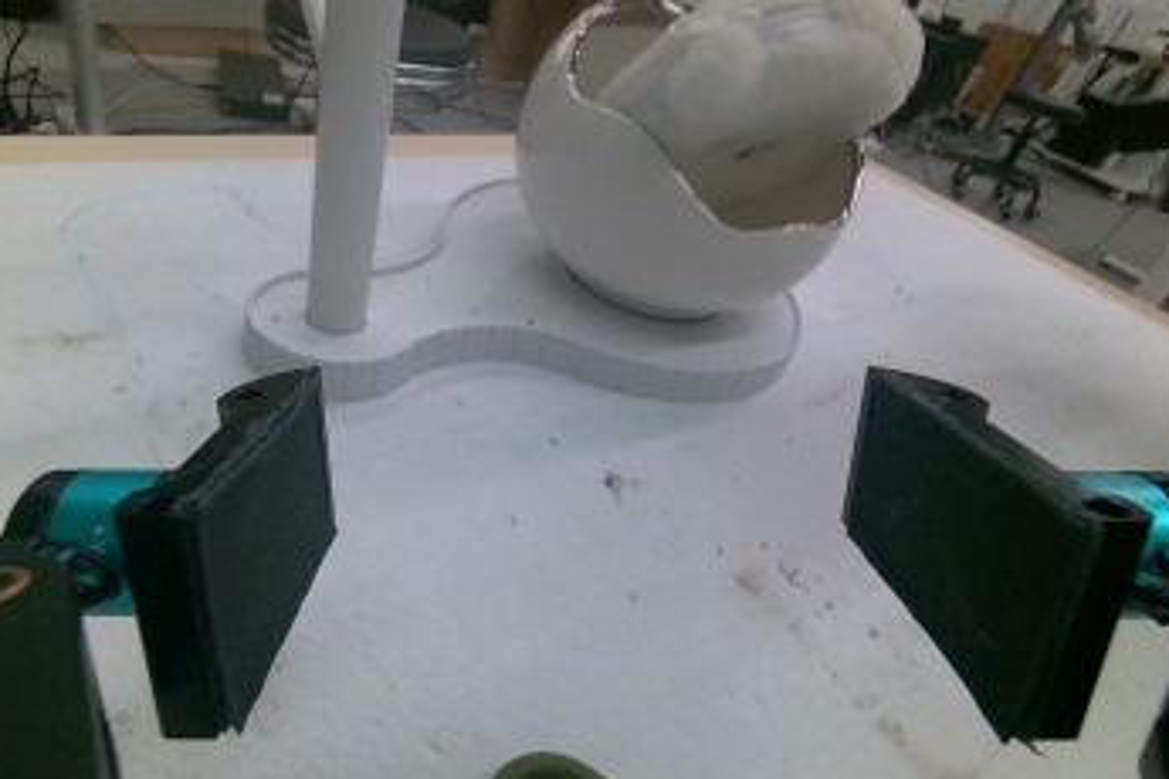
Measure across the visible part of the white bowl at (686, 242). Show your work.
Actual size ≈ 12.4 cm
Opposite edges: (535, 75), (803, 277)
Size in the image = √((803 − 535)² + (277 − 75)²) = 336 px
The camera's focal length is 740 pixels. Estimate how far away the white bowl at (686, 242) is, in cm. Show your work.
Depth = focal length × actual size / size in the image = 740 × 12.4 / 336 = 27.3 cm
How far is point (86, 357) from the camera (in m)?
0.22
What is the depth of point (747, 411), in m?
0.29
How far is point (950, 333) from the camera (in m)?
0.41
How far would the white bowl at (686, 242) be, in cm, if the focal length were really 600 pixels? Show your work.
Depth = focal length × actual size / size in the image = 600 × 12.4 / 336 = 22.1 cm
